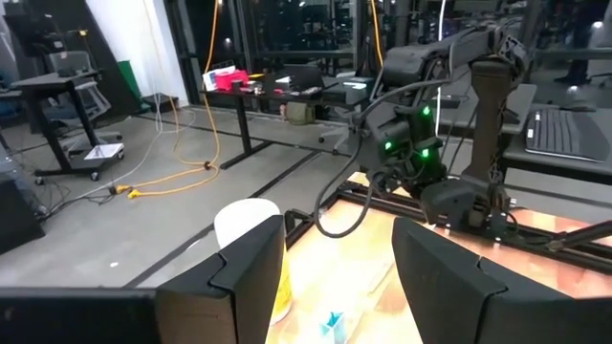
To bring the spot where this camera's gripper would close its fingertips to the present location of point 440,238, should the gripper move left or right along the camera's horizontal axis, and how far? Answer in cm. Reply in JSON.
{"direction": "right", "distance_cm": 2.6}

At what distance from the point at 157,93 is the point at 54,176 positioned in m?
2.547

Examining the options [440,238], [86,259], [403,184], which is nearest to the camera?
[440,238]

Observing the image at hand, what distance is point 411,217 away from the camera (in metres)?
0.815

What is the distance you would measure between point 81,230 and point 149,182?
0.763m

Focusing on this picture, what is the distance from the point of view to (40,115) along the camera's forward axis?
288.1 centimetres

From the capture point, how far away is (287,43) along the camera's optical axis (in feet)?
13.281

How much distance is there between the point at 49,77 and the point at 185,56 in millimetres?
2566

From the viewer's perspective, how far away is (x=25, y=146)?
12.832 ft

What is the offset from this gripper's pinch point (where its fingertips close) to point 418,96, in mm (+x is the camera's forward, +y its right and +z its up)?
(289, 131, 120)

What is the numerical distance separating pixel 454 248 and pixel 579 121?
1.373 m

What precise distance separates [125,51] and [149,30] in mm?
532

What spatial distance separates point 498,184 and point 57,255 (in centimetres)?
268.0

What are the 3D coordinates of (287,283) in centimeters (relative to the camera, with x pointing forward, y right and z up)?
(56.4, -4.0, -19.7)

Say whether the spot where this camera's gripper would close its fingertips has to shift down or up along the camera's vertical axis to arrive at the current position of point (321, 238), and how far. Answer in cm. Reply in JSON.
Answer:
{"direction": "down", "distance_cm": 13.9}

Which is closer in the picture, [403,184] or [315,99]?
[403,184]

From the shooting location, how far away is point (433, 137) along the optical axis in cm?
44.4

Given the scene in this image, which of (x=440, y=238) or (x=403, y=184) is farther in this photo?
(x=403, y=184)

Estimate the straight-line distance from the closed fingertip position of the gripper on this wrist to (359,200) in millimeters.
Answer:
799

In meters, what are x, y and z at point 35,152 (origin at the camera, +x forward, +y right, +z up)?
(3.671, -3.277, 0.274)

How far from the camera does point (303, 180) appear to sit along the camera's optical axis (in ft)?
9.243

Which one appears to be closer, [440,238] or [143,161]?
[440,238]

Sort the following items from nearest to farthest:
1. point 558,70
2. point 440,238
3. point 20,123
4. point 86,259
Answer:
point 440,238 → point 86,259 → point 558,70 → point 20,123

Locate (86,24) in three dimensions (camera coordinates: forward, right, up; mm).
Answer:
(4466, -3248, 2204)

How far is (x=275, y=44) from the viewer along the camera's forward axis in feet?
13.527

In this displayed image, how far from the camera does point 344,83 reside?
2.453 m

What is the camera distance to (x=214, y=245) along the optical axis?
2.126 meters
